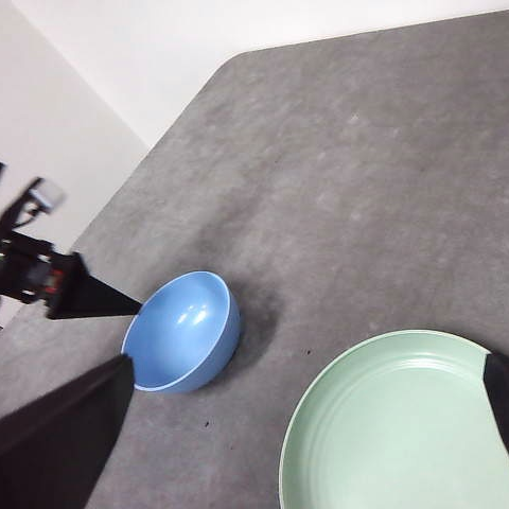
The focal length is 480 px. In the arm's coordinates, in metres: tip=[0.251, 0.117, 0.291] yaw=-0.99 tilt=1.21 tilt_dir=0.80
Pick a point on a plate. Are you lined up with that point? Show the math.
Plate: pixel (406, 424)
Going straight down, the gripper lands: below the image
Error right in the image ≈ -0.054 m
Error up in the image ≈ 0.104 m
Image right, in the arm's axes = (cos(yaw), sin(yaw)) = (cos(-0.99), sin(-0.99)) = (0.549, -0.836)
Image up, in the arm's axes = (-sin(yaw), cos(yaw)) = (0.836, 0.549)
Move = error right × image right + error up × image up = -0.054 × (0.549, -0.836) + 0.104 × (0.836, 0.549) = (0.057, 0.102) m
Goal = tip + move = (0.251, 0.117) + (0.057, 0.102) = (0.308, 0.219) m
Length of the move = √(0.057² + 0.102²) = 0.117 m
Lined up (within 0.02 m)? 0.117 ≥ 0.02, so no
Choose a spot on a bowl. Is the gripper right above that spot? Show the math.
Bowl: pixel (181, 330)
Going straight down, the gripper lands: below the image
Error right in the image ≈ -0.288 m
Error up in the image ≈ 0.252 m
Image right, in the arm's axes = (cos(yaw), sin(yaw)) = (cos(-0.99), sin(-0.99)) = (0.549, -0.836)
Image up, in the arm's axes = (-sin(yaw), cos(yaw)) = (0.836, 0.549)
Move = error right × image right + error up × image up = -0.288 × (0.549, -0.836) + 0.252 × (0.836, 0.549) = (0.053, 0.379) m
Goal = tip + move = (0.251, 0.117) + (0.053, 0.379) = (0.304, 0.496) m
Length of the move = √(0.053² + 0.379²) = 0.383 m
Lined up (within 0.02 m)? 0.383 ≥ 0.02, so no
